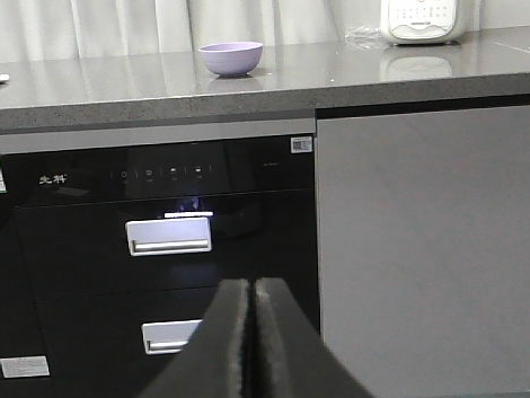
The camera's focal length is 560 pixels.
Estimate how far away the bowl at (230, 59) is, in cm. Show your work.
Real size ≈ 11.5 cm
Opposite edges: (202, 59), (259, 59)
Size in pixels = 259 − 202 = 57 px
Depth = focal length × real size ÷ size in pixels = 560 × 11.5 ÷ 57 = 113.0 cm
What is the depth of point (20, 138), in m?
1.045
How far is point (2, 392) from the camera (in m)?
1.250
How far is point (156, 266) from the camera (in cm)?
112.5
